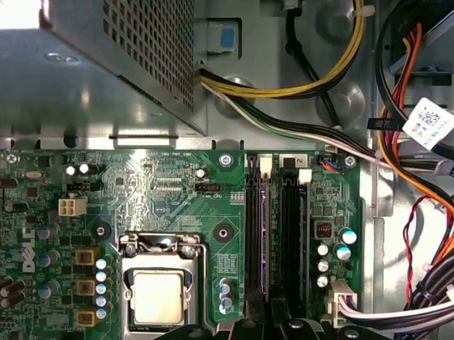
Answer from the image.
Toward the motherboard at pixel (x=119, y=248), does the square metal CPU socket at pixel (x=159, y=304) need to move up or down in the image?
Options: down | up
up
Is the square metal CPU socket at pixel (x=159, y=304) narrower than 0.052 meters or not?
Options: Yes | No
Yes
